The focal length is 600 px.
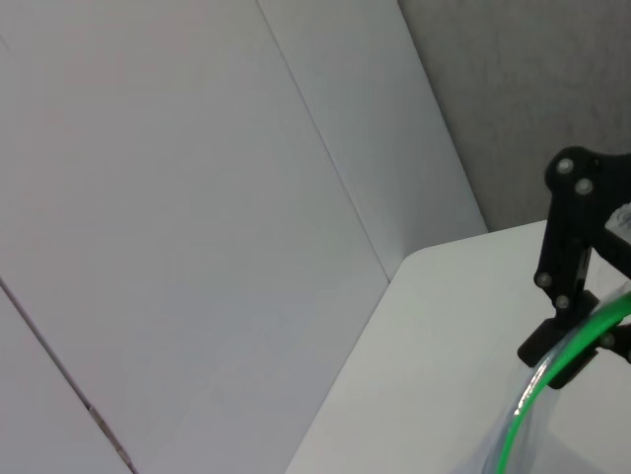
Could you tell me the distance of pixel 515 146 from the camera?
35.95 inches

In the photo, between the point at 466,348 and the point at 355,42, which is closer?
the point at 466,348

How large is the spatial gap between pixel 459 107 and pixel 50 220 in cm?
69.7

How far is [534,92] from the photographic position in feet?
2.82

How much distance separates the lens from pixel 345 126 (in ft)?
2.27

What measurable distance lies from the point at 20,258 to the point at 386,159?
505 mm

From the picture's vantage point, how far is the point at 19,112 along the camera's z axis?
36.1 cm

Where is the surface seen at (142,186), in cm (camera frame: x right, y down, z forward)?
(-11.8, -3.8, 42.7)

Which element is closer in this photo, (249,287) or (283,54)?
(249,287)

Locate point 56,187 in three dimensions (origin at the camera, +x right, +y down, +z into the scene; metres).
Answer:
(-0.155, -0.032, 0.371)

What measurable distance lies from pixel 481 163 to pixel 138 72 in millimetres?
643

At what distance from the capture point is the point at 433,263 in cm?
71.4

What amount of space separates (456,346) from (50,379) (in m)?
0.34

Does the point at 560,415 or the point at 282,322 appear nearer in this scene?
the point at 560,415

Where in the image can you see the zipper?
(524,416)

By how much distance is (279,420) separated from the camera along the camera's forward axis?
1.661ft

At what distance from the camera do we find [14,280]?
339 millimetres

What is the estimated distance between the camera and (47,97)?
1.238 feet
